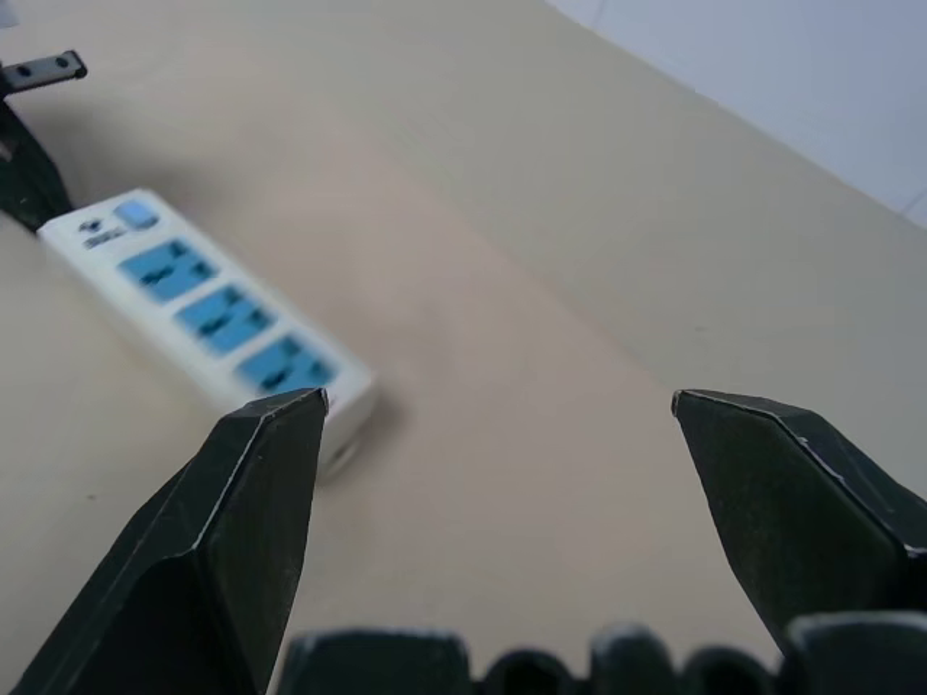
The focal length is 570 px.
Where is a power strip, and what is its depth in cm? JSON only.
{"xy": [197, 307], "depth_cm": 26.6}
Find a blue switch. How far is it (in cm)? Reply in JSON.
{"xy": [133, 213], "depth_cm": 29.6}
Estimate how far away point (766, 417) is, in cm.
7.7
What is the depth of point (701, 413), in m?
0.094
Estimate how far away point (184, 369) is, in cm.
25.1
